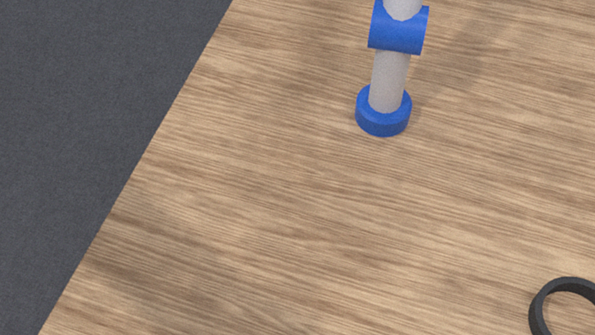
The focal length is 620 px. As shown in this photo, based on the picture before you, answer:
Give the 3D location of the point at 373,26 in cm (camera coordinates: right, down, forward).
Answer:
(8.3, -15.2, 66.7)

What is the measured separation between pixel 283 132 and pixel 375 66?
15.3cm

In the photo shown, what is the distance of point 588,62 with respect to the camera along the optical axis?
879 mm

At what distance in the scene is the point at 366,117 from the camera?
783 mm

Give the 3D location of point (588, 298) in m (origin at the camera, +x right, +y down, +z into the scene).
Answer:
(0.319, 0.144, 0.680)

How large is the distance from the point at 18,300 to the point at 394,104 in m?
1.046

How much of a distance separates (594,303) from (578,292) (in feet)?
0.062

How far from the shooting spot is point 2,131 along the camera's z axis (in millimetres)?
1663

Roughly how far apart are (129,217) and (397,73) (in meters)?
0.359

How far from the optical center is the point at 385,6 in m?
0.666

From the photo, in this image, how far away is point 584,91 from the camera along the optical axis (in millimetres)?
849

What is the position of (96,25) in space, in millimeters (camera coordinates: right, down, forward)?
(-614, -435, 1891)

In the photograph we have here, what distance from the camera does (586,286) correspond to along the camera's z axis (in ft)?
2.186

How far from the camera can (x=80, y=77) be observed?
1.772m

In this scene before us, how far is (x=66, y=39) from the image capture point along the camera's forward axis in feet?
6.088

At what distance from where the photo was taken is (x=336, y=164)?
78.1cm
